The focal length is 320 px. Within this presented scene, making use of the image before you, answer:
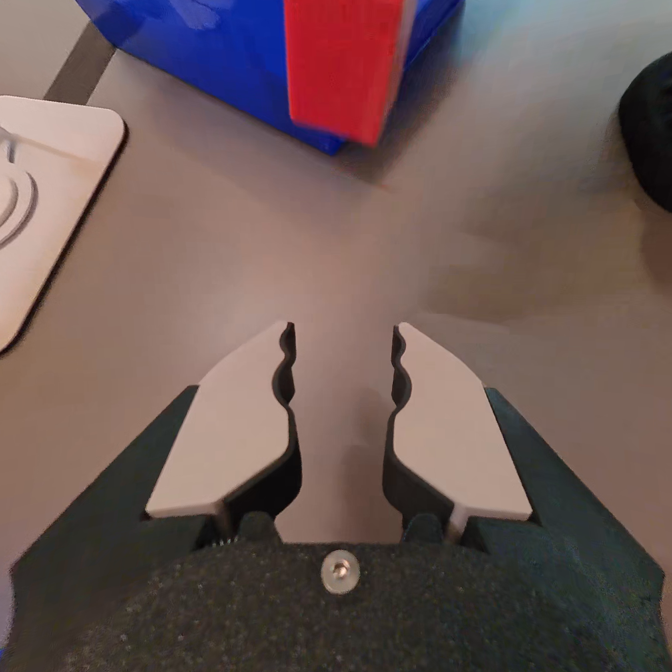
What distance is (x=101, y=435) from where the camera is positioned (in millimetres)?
208

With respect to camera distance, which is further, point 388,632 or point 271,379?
point 271,379

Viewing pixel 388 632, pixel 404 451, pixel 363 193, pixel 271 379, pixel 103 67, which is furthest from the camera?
pixel 103 67

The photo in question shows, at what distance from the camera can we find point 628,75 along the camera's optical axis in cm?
22.8

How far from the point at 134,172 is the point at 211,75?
94mm

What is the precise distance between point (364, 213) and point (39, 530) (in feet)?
0.934

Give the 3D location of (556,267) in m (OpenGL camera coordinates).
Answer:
(0.137, 0.042, -0.195)

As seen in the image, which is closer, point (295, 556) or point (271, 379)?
point (295, 556)

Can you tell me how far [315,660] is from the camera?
0.128 feet

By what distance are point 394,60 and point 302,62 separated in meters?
0.027

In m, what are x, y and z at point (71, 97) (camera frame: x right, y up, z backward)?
(-0.236, 0.213, -0.308)

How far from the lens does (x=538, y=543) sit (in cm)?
5.4

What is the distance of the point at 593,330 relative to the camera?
0.181m

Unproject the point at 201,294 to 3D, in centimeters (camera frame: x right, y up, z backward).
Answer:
(-9.2, 2.8, -22.8)

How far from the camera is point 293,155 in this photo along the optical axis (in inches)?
9.93

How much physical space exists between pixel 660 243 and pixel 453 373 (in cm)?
19.7

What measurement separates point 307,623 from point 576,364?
0.645ft

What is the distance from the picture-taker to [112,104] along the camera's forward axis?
0.977ft

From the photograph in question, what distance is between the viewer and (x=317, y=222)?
232 mm

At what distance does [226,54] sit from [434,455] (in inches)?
10.58

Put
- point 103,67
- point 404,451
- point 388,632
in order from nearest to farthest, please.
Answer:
point 388,632, point 404,451, point 103,67

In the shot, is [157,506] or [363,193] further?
[363,193]

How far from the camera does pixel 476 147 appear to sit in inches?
9.04
